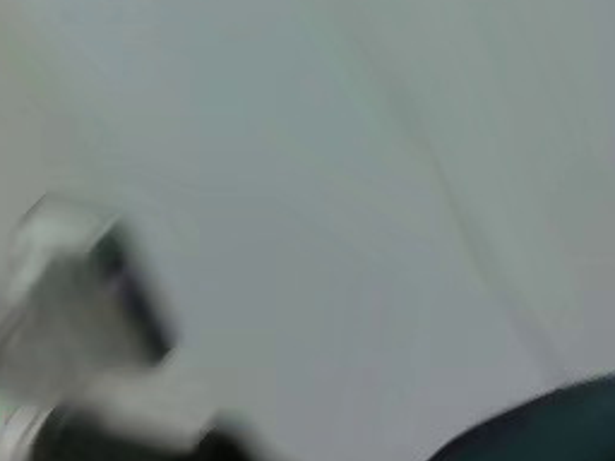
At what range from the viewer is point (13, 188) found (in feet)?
4.78

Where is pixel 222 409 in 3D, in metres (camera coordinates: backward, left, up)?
(-1.206, 0.070, -0.146)

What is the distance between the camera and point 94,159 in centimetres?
123.6

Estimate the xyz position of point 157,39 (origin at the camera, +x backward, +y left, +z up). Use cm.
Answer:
(-107.5, 11.2, 14.2)

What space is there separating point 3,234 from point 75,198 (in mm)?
270

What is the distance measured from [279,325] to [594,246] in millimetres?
344

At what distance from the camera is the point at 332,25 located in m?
0.90

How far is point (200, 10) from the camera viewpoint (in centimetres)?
101.3

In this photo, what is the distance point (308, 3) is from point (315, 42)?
2.5 cm

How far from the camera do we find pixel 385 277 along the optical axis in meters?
0.95

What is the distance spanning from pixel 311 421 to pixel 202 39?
0.976ft

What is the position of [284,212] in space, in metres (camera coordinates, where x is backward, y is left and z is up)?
(-1.018, 0.016, 0.013)

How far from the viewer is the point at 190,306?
1188mm

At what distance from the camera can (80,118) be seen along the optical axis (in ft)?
4.03

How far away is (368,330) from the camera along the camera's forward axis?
0.99 metres

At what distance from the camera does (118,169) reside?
3.944 ft
